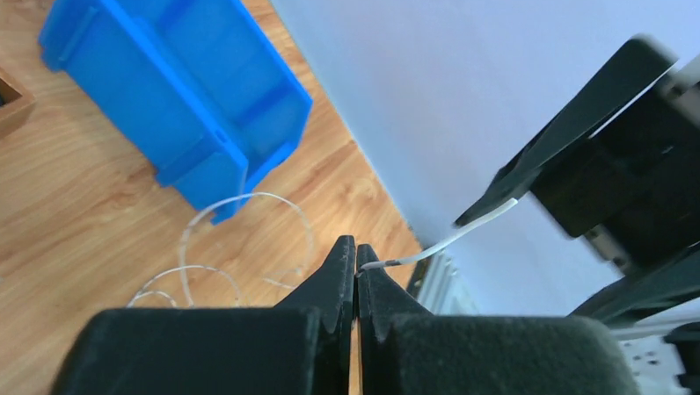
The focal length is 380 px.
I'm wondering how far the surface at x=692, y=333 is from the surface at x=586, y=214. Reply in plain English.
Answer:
The 3D distance between the surface at x=586, y=214 and the surface at x=692, y=333 comes to 335 mm.
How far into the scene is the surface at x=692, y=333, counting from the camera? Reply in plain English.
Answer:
The surface at x=692, y=333 appears at a camera distance of 405 mm.
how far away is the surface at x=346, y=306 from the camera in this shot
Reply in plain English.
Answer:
Relative to the camera, the surface at x=346, y=306 sits at a depth of 83 mm.
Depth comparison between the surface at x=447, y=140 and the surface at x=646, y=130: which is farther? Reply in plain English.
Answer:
Between the surface at x=447, y=140 and the surface at x=646, y=130, the greater distance from the camera belongs to the surface at x=447, y=140.
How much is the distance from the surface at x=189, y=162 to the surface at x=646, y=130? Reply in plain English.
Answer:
The distance from the surface at x=189, y=162 to the surface at x=646, y=130 is 340 mm.
